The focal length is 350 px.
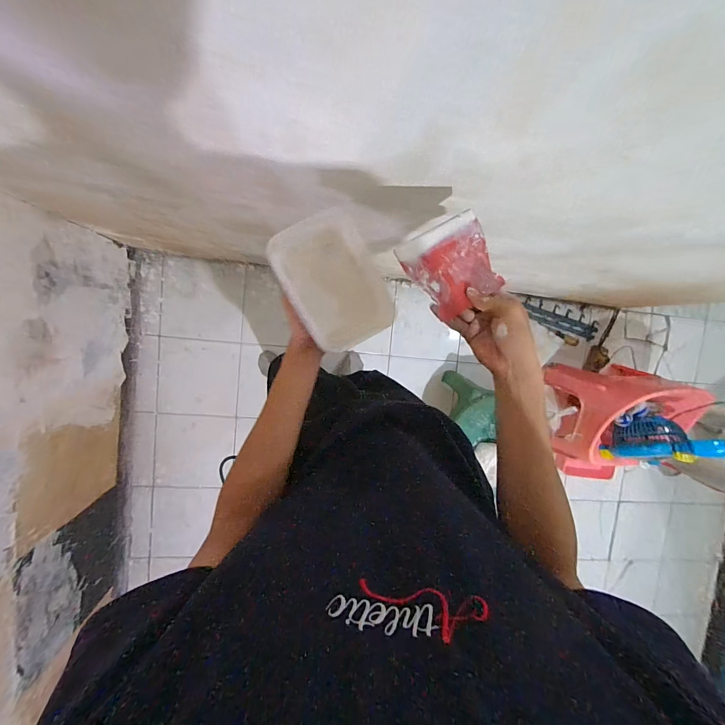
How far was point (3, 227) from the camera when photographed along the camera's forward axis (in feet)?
2.34

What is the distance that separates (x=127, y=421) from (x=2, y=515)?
1.712ft

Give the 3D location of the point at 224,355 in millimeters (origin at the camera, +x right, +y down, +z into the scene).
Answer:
(-569, -30, 1425)

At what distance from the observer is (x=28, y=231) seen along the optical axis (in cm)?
77.1

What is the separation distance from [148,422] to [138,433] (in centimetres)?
5.6

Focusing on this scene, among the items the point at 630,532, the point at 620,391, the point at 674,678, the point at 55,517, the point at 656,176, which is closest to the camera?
the point at 674,678

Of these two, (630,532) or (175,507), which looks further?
(630,532)

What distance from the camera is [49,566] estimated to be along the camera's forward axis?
98.4cm

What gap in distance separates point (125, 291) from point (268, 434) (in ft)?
3.52

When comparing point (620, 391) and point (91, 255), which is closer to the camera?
point (91, 255)

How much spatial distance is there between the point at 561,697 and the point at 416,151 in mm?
580

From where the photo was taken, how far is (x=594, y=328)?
1.52 m

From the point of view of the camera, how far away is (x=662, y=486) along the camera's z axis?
163.1 cm

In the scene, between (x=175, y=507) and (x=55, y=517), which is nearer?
(x=55, y=517)

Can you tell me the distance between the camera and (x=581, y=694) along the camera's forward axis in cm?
32.7

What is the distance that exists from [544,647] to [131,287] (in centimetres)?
144.1

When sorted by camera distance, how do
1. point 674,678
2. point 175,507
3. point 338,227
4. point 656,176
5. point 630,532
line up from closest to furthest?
point 674,678 < point 338,227 < point 656,176 < point 175,507 < point 630,532

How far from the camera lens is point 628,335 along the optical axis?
5.210 feet

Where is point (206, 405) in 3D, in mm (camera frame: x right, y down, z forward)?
(-645, 177, 1434)

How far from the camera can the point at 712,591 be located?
1819mm

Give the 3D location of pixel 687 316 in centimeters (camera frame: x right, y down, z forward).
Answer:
(148.6, -21.2, 158.7)

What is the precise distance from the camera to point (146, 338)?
4.277 feet

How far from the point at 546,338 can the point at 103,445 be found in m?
1.79
